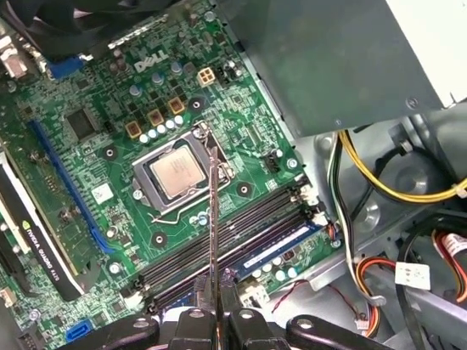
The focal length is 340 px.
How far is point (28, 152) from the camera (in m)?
0.203
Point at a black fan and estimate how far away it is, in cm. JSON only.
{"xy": [70, 1], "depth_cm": 15.9}
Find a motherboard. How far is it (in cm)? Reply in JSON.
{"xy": [71, 179], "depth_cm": 24.9}
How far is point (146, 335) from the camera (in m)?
0.092
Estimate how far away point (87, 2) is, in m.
0.161
